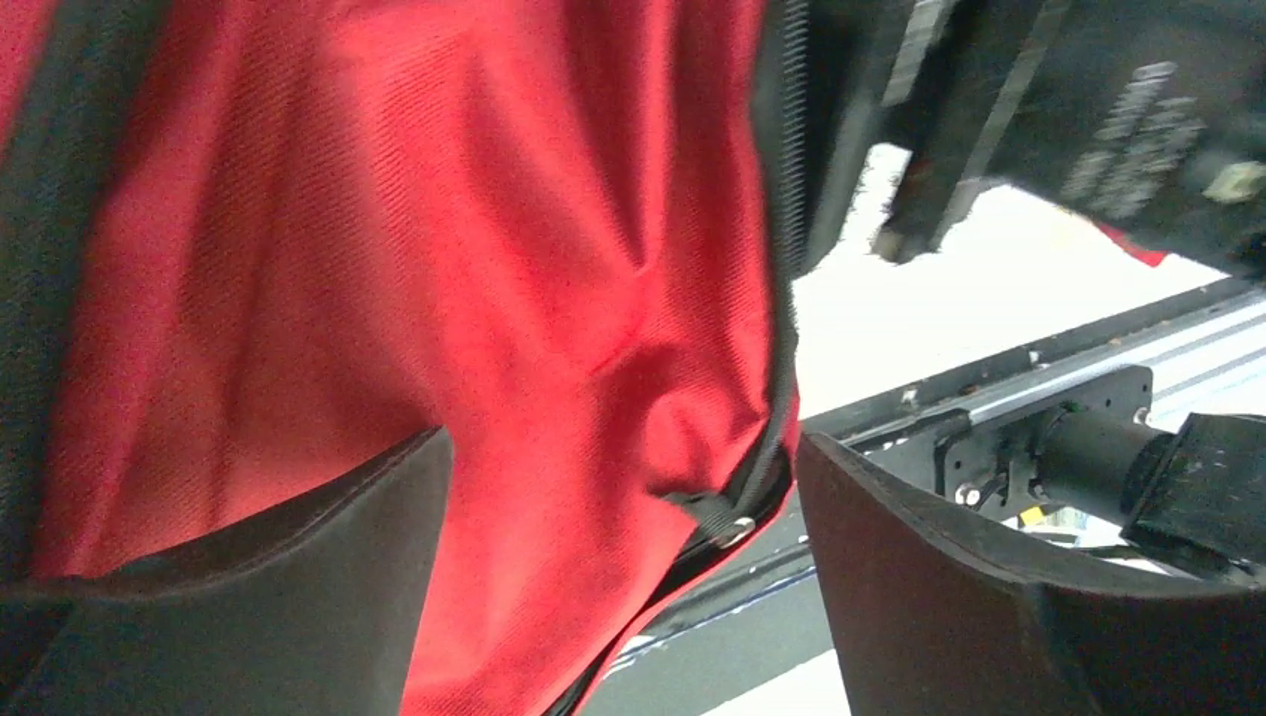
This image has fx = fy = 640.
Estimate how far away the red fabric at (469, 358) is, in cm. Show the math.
True span ≈ 15.8 cm
Edges: (69, 358), (768, 358)
Span in pixels = 768 - 69 = 699 px
Depth = focal length × true span / span in pixels = 640 × 15.8 / 699 = 14.5 cm
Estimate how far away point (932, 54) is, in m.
0.129
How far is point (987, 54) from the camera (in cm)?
12.1
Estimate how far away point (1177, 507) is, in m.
0.325
